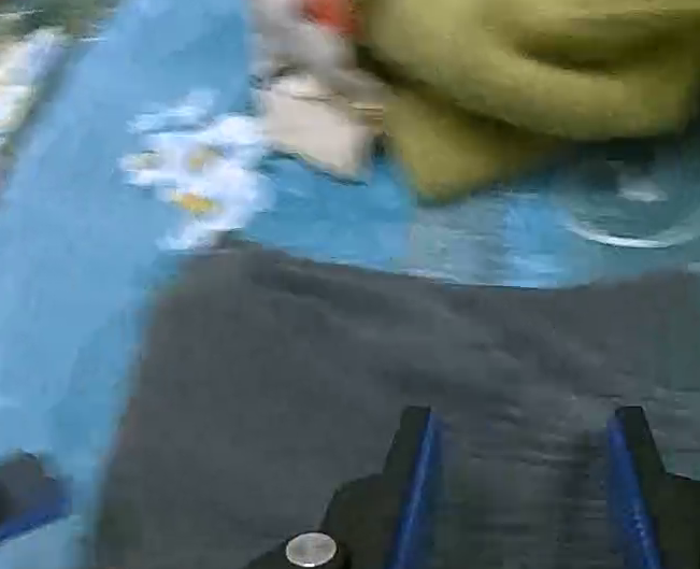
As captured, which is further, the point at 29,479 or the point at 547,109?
the point at 547,109

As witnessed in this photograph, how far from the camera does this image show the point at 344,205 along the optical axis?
0.35m

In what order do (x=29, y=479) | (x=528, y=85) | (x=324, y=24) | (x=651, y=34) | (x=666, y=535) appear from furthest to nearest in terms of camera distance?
(x=324, y=24)
(x=528, y=85)
(x=651, y=34)
(x=29, y=479)
(x=666, y=535)

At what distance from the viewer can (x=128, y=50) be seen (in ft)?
1.90

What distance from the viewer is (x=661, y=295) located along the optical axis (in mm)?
231

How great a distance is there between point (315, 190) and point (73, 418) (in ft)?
0.71

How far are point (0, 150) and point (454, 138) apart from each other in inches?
21.94

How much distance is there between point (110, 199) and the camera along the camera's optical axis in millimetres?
479

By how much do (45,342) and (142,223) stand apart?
116mm

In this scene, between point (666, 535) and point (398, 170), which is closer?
point (666, 535)

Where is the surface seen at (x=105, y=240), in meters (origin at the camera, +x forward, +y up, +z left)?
(0.459, 0.030, 0.181)

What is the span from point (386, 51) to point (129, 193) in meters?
0.25

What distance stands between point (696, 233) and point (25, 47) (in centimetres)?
81.2

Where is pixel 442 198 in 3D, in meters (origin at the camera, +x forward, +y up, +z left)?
(0.319, 0.042, -0.045)

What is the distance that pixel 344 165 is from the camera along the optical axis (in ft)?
1.16

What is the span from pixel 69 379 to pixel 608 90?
370mm

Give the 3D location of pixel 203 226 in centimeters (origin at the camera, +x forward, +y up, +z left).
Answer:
(40.8, 3.5, 9.3)

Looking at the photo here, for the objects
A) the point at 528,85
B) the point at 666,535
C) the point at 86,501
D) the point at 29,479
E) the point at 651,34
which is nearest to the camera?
the point at 666,535

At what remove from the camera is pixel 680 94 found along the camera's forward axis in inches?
9.08

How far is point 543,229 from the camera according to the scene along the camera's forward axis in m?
0.28

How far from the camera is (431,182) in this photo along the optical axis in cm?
30.8

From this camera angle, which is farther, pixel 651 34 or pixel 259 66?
pixel 259 66

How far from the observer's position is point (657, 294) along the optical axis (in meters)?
0.23
